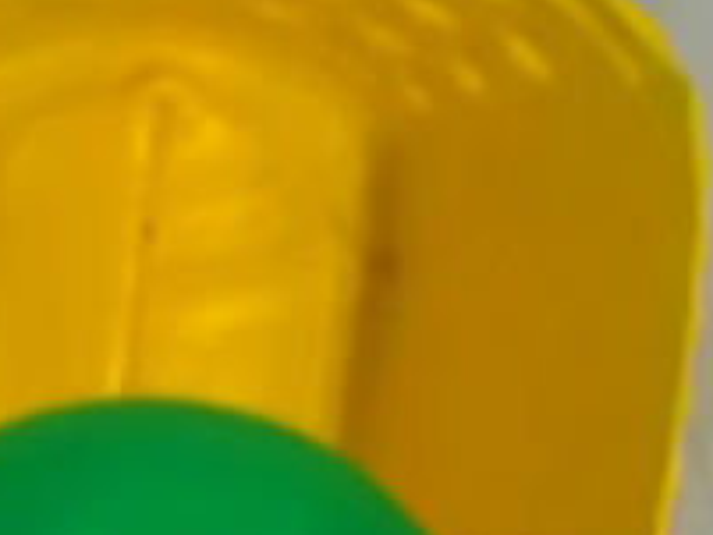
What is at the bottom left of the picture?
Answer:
A smooth green object with a rounded top
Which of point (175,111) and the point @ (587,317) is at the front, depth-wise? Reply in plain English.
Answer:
Of the two, point (175,111) and the point @ (587,317), the one nearest the camera is the point @ (587,317).
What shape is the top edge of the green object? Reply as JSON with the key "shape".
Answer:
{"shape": "curved"}
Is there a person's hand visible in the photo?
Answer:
No, there isn't.
